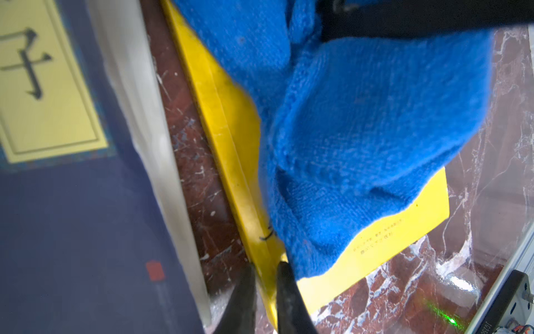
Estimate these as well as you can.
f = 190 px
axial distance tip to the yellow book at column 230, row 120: 0.02 m
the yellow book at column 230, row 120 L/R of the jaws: Left
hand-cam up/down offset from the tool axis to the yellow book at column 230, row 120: 0.07 m up
